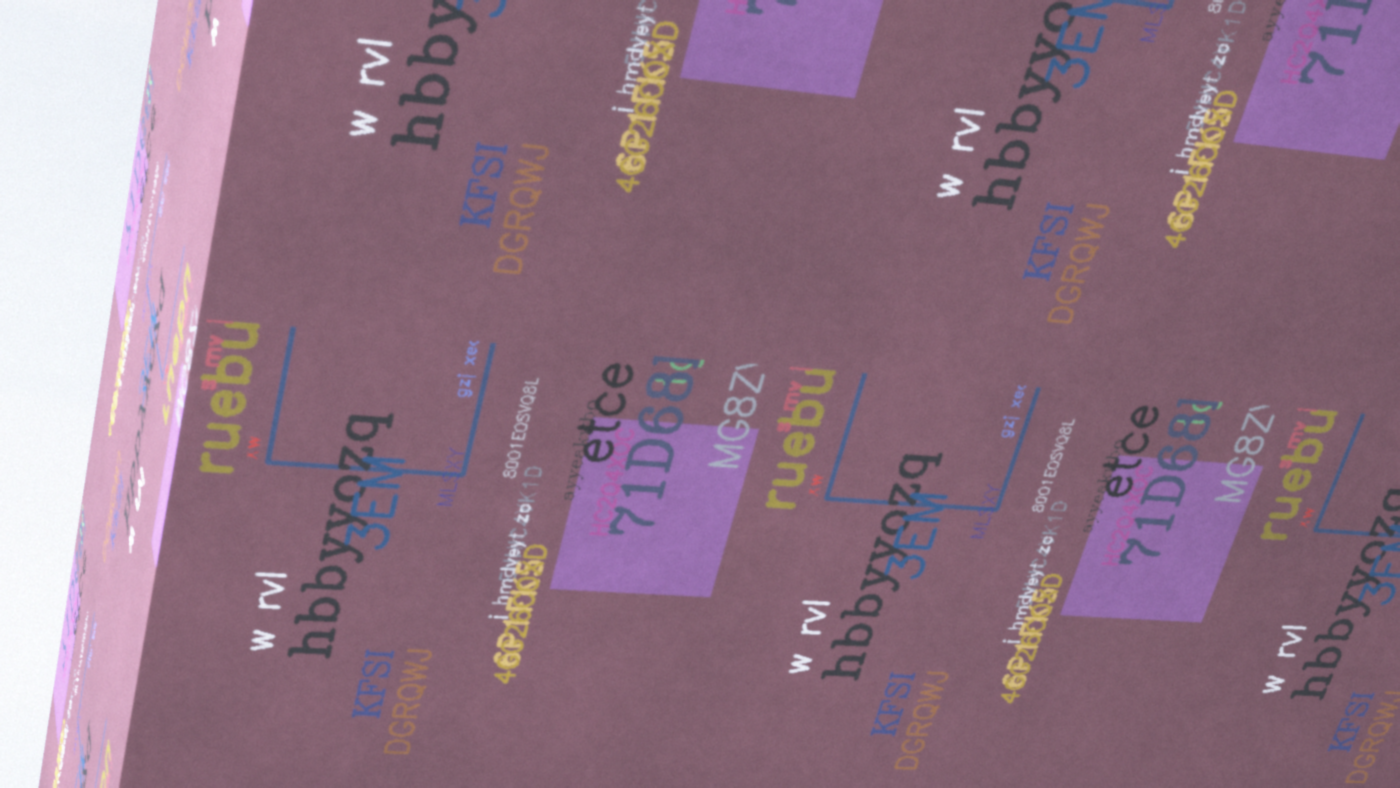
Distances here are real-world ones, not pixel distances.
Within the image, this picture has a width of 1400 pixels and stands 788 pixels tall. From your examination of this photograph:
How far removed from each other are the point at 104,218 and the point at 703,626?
0.303m

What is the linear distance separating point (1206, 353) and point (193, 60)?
0.115 metres

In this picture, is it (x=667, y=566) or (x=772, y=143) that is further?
(x=667, y=566)

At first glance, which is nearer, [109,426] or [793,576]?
[793,576]

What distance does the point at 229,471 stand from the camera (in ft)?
0.937

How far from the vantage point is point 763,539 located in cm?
30.7

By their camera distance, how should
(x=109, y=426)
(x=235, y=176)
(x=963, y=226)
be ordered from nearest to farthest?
1. (x=235, y=176)
2. (x=963, y=226)
3. (x=109, y=426)

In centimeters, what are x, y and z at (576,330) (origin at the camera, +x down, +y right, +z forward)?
(-0.7, -1.3, 28.7)

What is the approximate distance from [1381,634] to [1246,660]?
0.058 ft

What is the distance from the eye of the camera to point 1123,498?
31.7 cm

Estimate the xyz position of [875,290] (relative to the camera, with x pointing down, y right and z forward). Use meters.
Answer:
(-0.011, 0.019, 0.293)

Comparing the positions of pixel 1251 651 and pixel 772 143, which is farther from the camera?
pixel 1251 651

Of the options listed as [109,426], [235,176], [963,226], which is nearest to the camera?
[235,176]

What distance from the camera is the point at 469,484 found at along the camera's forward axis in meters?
0.294

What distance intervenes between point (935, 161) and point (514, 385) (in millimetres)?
49

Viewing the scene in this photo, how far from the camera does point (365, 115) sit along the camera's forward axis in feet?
0.878

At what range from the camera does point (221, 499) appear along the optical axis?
28.7 cm

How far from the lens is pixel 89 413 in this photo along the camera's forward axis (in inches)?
20.29

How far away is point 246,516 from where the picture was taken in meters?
0.289

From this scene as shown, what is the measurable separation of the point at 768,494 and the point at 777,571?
11mm

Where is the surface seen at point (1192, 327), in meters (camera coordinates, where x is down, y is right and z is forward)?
(-0.007, 0.054, 0.306)

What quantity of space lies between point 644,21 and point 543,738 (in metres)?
0.089

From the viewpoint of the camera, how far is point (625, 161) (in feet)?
0.910
